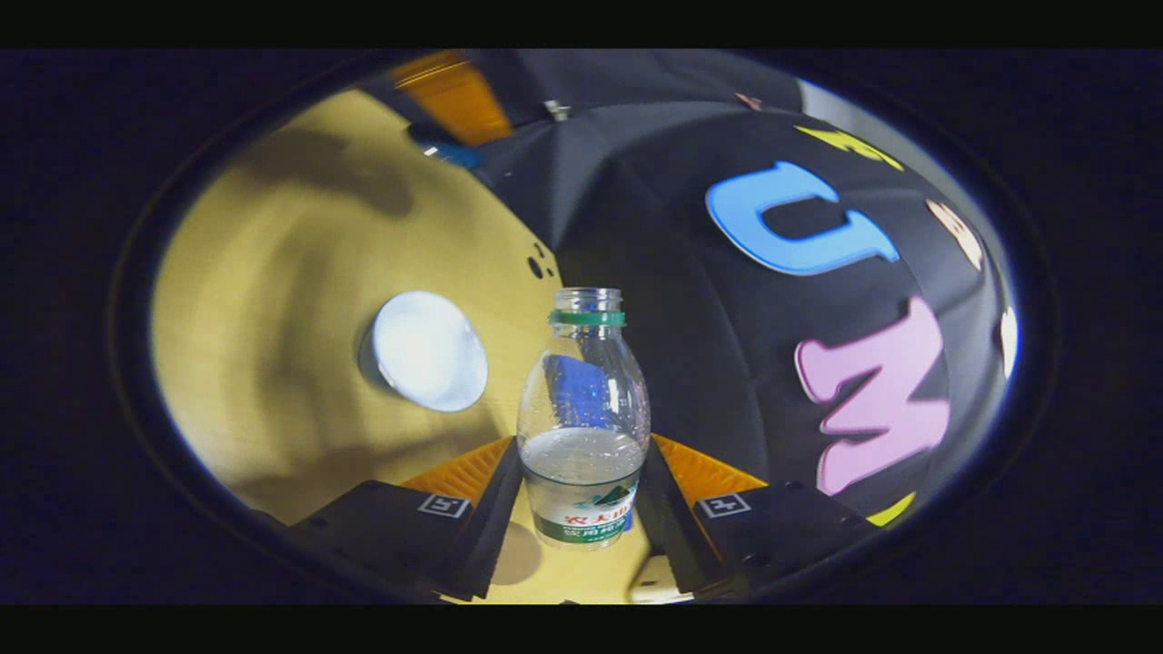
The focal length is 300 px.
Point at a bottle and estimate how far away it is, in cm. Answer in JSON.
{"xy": [583, 416], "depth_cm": 11.4}
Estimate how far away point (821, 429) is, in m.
0.371
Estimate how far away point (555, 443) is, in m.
0.115
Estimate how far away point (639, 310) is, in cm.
61.9
